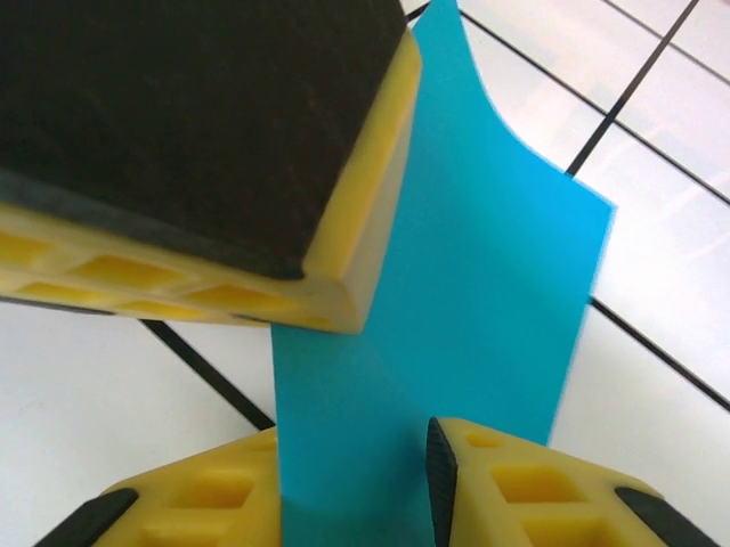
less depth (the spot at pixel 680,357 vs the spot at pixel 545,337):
The spot at pixel 545,337.
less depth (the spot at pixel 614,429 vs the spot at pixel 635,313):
The spot at pixel 614,429.
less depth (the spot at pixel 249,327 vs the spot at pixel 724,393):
The spot at pixel 249,327.
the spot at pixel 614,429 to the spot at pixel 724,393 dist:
49 millimetres.
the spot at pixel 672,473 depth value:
130 millimetres.
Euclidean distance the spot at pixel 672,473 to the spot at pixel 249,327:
129 millimetres.
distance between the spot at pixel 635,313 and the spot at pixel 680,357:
20 millimetres.
